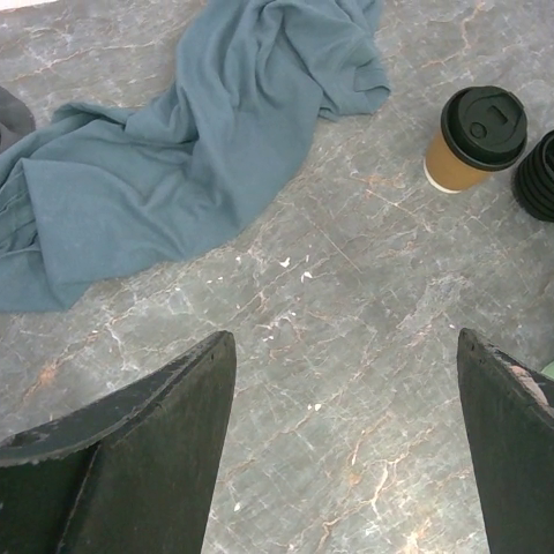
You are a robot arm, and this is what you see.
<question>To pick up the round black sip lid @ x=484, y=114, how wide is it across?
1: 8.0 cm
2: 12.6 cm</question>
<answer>1: 8.0 cm</answer>
